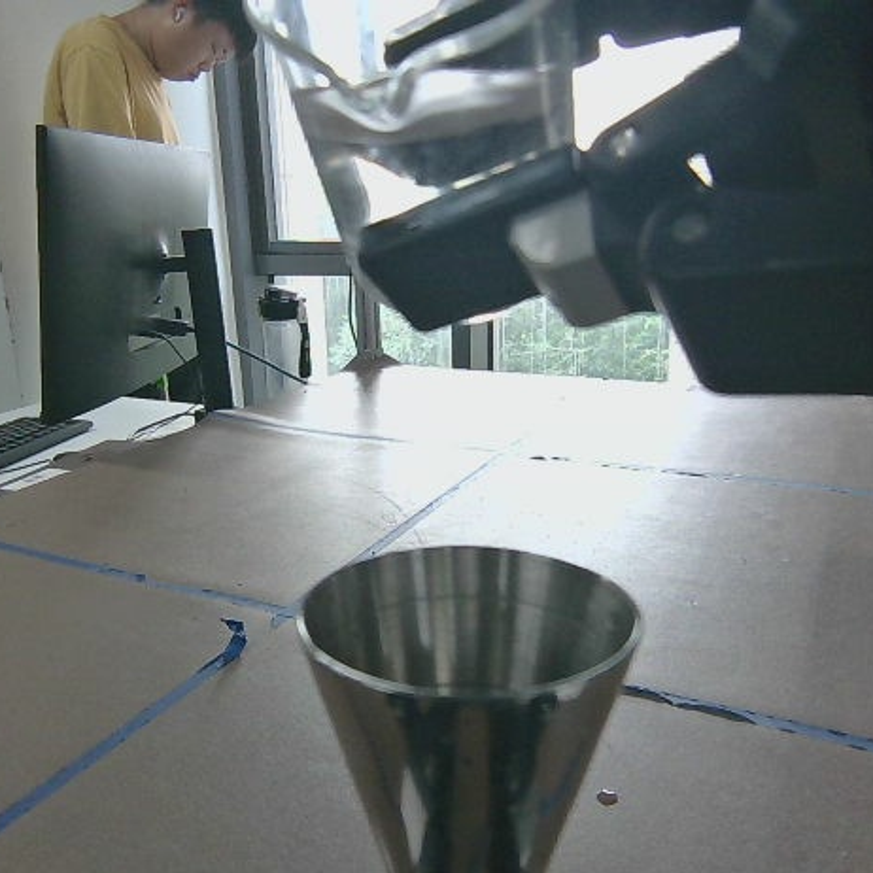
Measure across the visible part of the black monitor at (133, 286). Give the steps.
Actual size: about 31.0 cm
Edges: (131, 140), (136, 388)
Size in the image = sqrt((136 - 131)^2 + (388 - 140)^2) = 248 px
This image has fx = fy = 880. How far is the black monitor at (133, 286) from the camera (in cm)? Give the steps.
Distance = focal length * actual size / size in the image = 880 * 31.0 / 248 = 110.0 cm
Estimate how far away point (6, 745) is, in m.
0.46
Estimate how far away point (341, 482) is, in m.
0.86
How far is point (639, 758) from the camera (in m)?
0.43
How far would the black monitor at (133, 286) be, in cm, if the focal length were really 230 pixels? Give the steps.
Distance = focal length * actual size / size in the image = 230 * 31.0 / 248 = 28.8 cm
